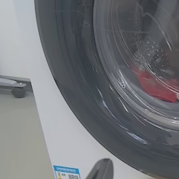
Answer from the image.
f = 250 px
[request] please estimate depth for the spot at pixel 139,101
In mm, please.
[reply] 484 mm
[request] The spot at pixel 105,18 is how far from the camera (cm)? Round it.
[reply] 47 cm
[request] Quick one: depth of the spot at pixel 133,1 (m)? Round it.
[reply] 0.46 m
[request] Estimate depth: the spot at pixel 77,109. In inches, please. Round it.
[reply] 19 in
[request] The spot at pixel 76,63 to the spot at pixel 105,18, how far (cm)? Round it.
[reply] 9 cm
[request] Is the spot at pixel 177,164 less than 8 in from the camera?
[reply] no
